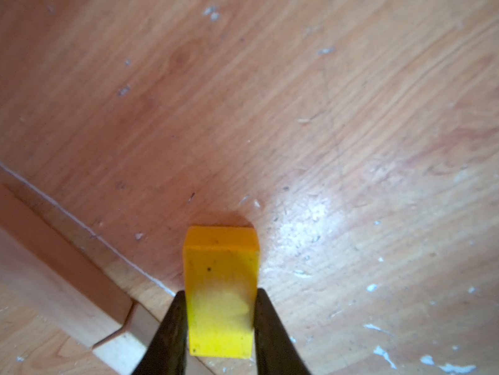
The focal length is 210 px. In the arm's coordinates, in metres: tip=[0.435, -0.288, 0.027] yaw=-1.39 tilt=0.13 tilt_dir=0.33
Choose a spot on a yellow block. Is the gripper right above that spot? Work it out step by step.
Yellow block: pixel (222, 292)
Where the gripper would land: (222, 299)
Error right in the image ≈ 0.000 m
Error up in the image ≈ 0.012 m
Image right, in the arm's axes = (cos(yaw), sin(yaw)) = (cos(-1.39), sin(-1.39)) = (0.180, -0.984)
Image up, in the arm's axes = (-sin(yaw), cos(yaw)) = (0.984, 0.180)
Move = error right * image right + error up * image up = 0.000 * (0.180, -0.984) + 0.012 * (0.984, 0.180) = (0.012, 0.002) m
Target = tip + move = (0.435, -0.288) + (0.012, 0.002) = (0.447, -0.286) m
Length of the move = sqrt(0.012^2 + 0.002^2) = 0.012 m
Lined up (within 0.02 m)? 0.012 < 0.02, so yes
